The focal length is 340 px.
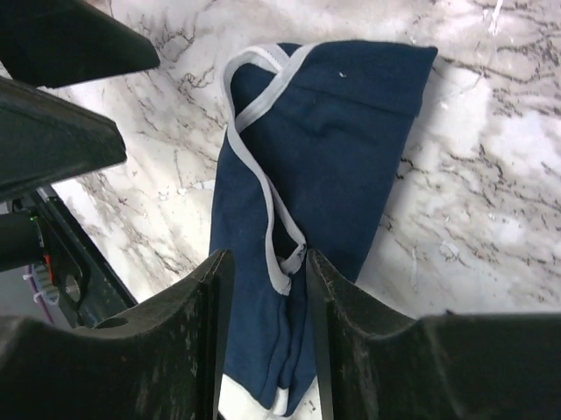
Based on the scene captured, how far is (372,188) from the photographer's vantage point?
0.469ft

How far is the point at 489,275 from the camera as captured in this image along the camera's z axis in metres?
0.134

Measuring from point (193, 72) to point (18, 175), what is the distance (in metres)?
0.128

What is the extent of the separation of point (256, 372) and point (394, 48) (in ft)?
0.576

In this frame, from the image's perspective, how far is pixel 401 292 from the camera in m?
0.157

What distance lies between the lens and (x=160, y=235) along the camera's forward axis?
264 mm

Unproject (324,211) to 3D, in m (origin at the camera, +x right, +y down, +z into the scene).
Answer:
(0.019, -0.001, 0.158)

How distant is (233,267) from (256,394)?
0.319 feet

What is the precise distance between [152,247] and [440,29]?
0.790 ft

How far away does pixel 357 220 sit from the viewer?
0.151 metres

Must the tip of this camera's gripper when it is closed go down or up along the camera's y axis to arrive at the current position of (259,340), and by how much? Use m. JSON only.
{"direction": "down", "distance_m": 0.050}

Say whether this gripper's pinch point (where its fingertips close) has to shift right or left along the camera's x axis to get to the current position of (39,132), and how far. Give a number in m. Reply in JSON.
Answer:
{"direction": "left", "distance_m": 0.068}

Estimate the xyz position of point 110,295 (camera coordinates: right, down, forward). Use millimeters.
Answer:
(-172, 83, 340)

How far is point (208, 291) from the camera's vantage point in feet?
0.321

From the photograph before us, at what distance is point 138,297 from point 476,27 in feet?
0.997

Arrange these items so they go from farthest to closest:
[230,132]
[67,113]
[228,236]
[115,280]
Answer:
[115,280], [228,236], [230,132], [67,113]

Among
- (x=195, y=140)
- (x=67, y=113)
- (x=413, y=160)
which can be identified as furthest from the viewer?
(x=195, y=140)

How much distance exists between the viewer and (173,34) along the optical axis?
213mm

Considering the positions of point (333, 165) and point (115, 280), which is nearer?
point (333, 165)

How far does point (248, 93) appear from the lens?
17.5 cm

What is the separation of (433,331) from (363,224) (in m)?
0.120

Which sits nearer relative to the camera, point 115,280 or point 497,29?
point 497,29

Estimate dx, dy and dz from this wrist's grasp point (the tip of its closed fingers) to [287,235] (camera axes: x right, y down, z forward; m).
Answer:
(0.008, -0.008, 0.022)

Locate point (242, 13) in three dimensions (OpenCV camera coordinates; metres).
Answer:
(-0.022, -0.105, 0.179)

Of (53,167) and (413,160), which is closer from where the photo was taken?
(53,167)

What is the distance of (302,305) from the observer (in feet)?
0.572

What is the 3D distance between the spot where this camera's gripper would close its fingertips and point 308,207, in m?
0.032
